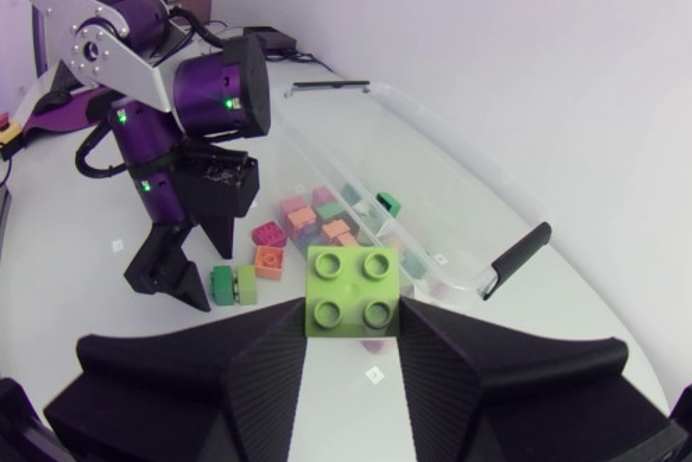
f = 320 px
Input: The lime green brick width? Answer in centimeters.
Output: About 3.1 centimeters
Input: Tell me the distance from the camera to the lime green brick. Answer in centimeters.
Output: About 10.3 centimeters
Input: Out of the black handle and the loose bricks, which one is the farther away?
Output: The loose bricks
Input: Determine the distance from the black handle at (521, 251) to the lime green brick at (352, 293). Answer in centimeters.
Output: About 16.4 centimeters
